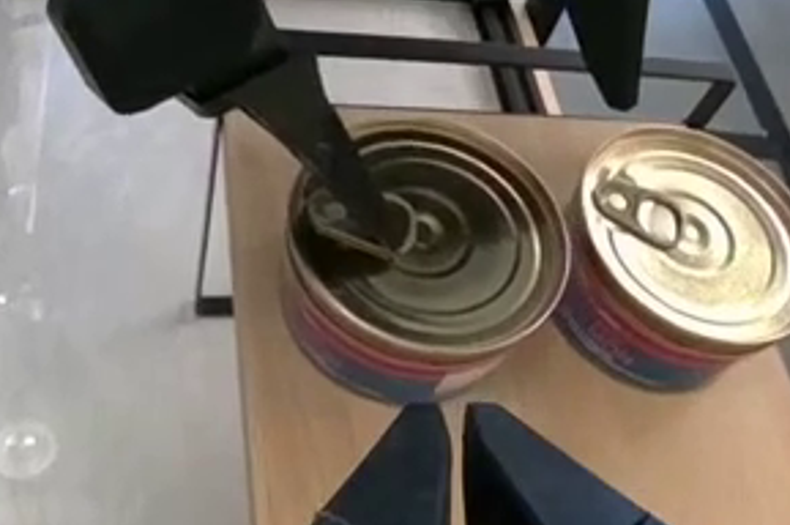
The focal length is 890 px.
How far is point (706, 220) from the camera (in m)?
0.29
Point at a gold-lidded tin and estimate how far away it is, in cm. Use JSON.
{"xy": [698, 266], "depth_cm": 28.0}
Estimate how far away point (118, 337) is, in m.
0.43
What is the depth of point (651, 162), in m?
0.30
